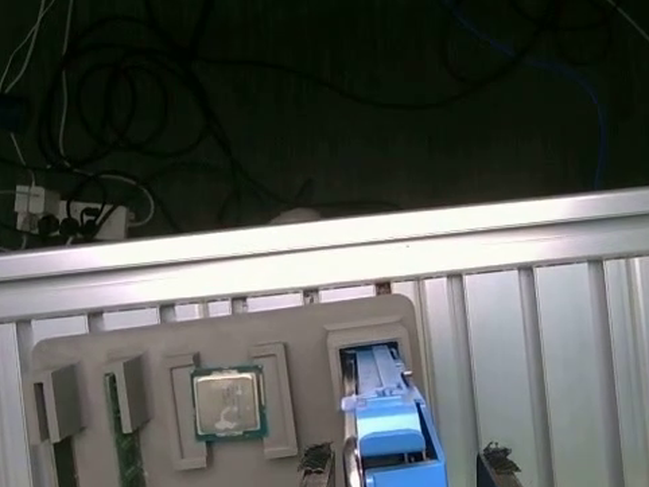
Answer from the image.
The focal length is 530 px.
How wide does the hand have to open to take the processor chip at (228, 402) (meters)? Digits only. 0.035
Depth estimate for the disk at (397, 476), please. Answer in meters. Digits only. 0.134
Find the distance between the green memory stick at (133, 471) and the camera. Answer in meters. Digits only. 0.271
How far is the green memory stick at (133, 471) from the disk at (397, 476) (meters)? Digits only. 0.193
